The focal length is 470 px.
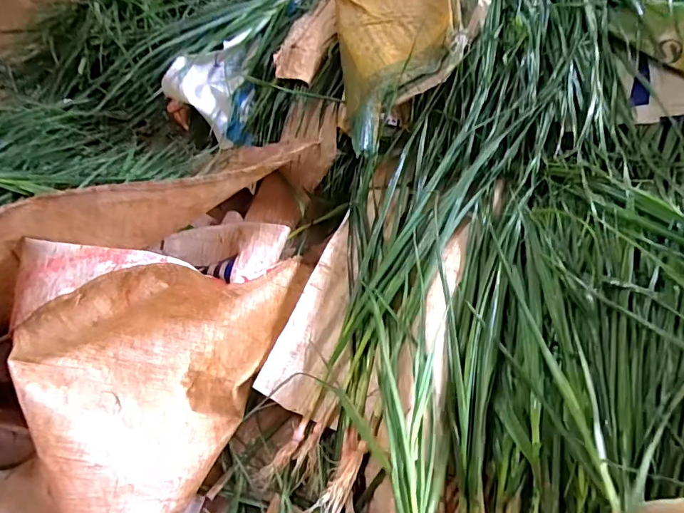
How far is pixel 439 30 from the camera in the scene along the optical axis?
0.796 meters

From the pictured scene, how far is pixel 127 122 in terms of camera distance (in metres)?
1.067

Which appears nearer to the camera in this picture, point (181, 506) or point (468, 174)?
point (181, 506)

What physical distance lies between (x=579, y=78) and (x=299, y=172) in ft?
1.634

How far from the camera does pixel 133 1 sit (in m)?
1.149

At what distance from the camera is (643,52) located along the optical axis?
786mm

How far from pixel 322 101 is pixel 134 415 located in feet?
2.057

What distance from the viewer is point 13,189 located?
0.824 m

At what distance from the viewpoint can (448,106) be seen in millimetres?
796

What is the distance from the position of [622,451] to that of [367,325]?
13.18 inches

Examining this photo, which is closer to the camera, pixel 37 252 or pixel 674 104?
pixel 37 252

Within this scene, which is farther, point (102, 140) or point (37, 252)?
point (102, 140)

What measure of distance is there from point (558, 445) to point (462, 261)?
0.273 meters

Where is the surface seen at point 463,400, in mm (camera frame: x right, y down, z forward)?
(142, 168, 543)

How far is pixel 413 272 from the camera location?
668mm

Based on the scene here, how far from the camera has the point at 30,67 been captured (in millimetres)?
1230

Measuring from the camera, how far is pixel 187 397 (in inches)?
25.17

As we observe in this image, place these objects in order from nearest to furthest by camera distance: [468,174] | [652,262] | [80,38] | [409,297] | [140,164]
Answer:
[652,262] < [409,297] < [468,174] < [140,164] < [80,38]

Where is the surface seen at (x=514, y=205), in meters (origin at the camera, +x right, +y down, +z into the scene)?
(0.260, -0.077, 0.704)

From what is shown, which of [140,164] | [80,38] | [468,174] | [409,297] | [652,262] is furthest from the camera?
[80,38]

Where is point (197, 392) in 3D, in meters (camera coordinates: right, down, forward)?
(-0.202, 0.189, 0.649)

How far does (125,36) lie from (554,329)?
113.3cm

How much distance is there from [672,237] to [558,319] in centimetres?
16.5
